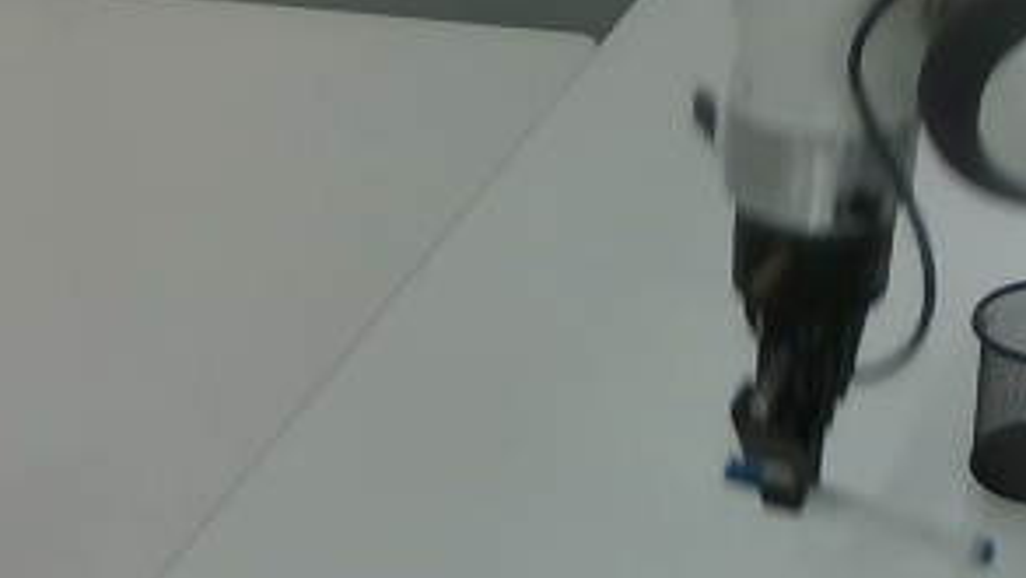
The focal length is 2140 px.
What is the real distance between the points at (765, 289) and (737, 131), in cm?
7.7
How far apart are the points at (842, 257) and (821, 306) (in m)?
0.026
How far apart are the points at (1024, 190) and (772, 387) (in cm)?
18.9
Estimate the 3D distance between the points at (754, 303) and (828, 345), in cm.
4.5
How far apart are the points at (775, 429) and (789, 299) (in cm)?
6.0
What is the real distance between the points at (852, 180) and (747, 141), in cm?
4.9
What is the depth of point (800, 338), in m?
0.990
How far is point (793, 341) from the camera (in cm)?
98.9
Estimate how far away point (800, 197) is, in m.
0.936
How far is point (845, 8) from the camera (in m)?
0.879
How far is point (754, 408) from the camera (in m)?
0.989
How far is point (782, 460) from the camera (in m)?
1.024
